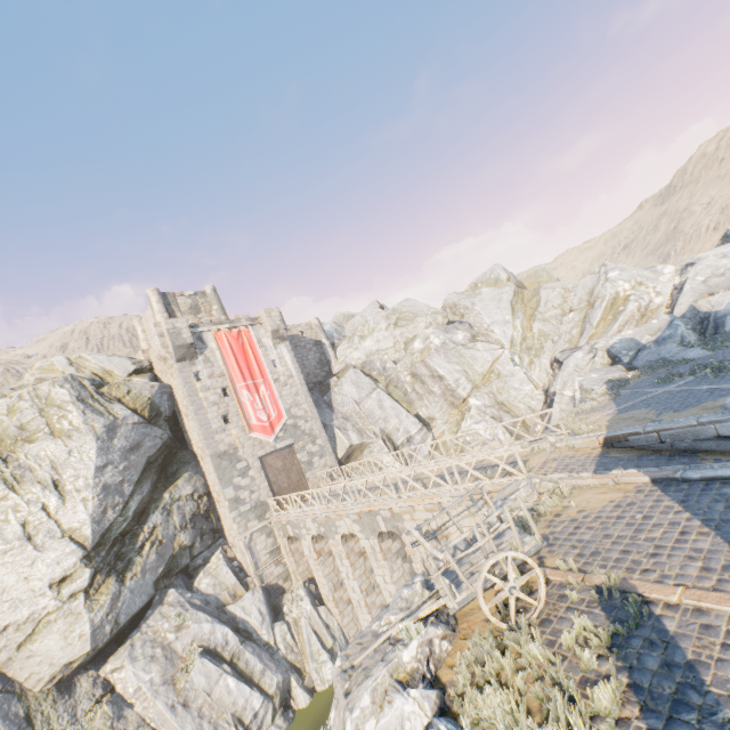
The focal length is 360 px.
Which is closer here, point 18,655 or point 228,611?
point 18,655

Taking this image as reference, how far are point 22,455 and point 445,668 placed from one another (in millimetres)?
22998

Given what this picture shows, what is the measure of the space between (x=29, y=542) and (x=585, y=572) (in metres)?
22.6

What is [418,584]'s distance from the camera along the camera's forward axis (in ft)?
25.0

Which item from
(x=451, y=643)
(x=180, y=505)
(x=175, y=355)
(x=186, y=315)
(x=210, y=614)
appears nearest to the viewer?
(x=451, y=643)

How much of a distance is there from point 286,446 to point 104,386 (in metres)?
12.5

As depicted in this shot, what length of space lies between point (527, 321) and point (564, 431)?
20672 millimetres

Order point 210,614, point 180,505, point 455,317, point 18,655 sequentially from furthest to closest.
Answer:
point 455,317
point 180,505
point 210,614
point 18,655

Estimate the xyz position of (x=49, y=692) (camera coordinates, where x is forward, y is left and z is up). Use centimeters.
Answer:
(1577, 1363, -1417)

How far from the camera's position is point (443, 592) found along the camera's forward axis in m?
6.65

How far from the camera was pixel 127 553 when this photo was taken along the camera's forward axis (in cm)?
1912

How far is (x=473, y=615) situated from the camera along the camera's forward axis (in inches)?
269

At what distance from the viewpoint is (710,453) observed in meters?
10.6

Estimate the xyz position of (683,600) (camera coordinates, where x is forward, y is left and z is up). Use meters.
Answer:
(5.23, -4.57, -3.38)

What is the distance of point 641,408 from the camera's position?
1462 cm

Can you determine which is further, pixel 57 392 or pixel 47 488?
pixel 57 392

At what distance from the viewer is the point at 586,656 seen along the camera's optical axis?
4895mm

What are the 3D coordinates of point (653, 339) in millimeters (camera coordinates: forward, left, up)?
(22922, -18087, 1612)

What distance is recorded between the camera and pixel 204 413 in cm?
2402

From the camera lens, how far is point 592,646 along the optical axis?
5.11 meters

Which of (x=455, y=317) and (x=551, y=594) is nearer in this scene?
(x=551, y=594)

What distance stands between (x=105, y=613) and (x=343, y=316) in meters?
35.9

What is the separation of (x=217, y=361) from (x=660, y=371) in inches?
1062
